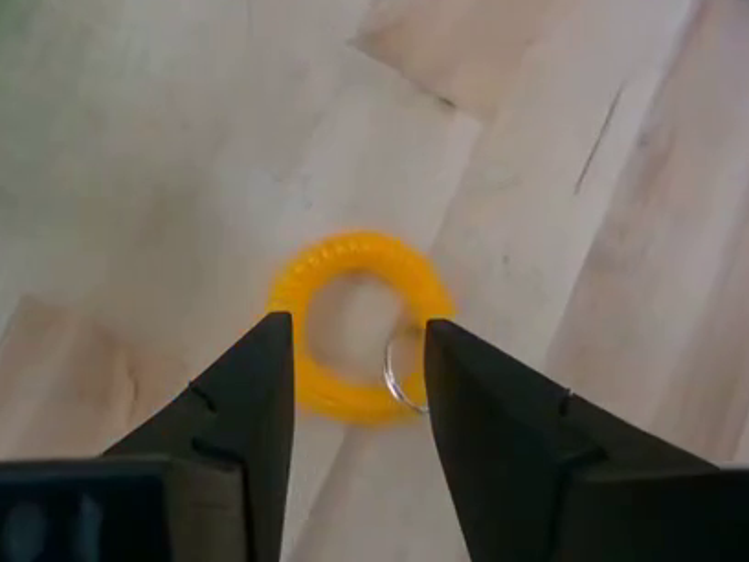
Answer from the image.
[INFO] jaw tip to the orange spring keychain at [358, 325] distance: 6.5 centimeters
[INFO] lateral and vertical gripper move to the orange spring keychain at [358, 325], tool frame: 0.3 centimeters right, 2.9 centimeters down
